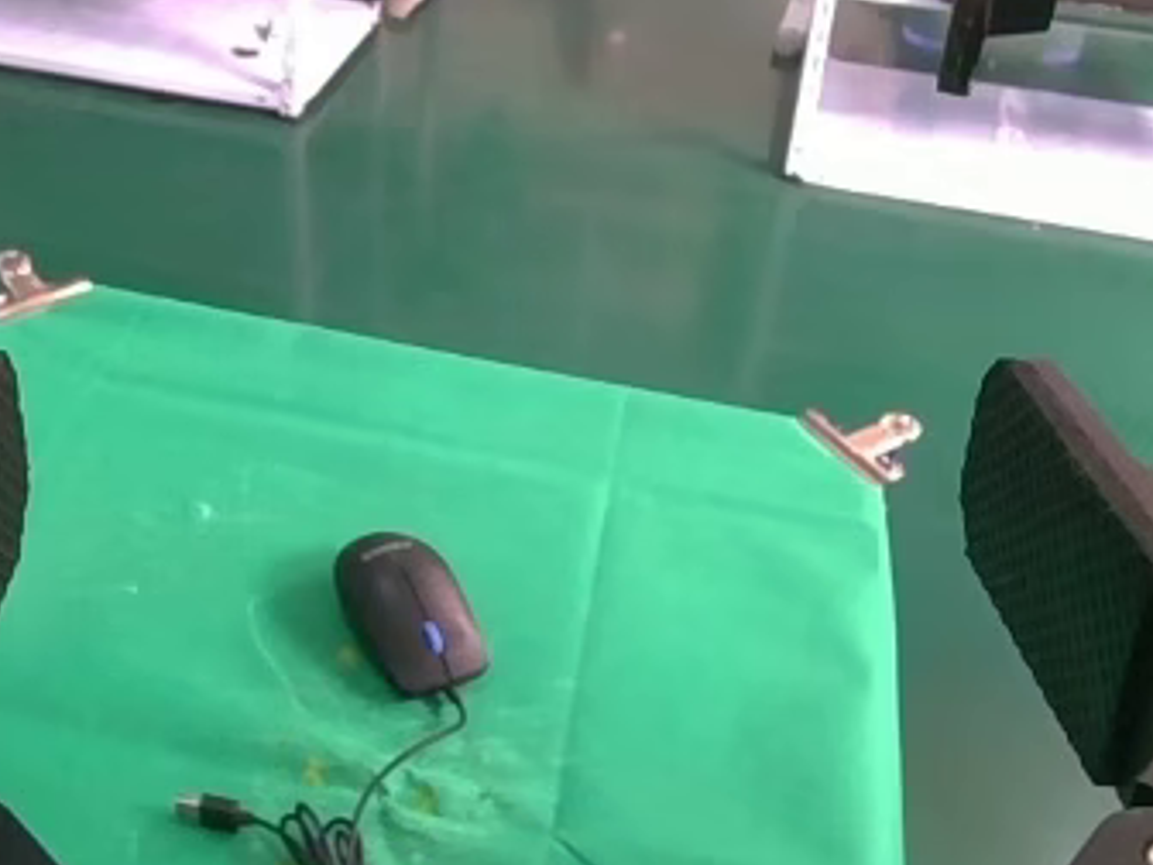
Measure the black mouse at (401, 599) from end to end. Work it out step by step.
Actual size ≈ 8.3 cm
Endpoints: (370, 536), (447, 690)
Size in the image = √((447 - 370)² + (690 - 536)²) = 172 px
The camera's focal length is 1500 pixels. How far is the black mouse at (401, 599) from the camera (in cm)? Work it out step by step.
Depth = focal length × actual size / size in the image = 1500 × 8.3 / 172 = 72.4 cm
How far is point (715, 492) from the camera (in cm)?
85.1
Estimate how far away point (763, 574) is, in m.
0.797
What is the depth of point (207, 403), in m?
0.894
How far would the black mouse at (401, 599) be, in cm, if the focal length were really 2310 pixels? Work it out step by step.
Depth = focal length × actual size / size in the image = 2310 × 8.3 / 172 = 111.5 cm
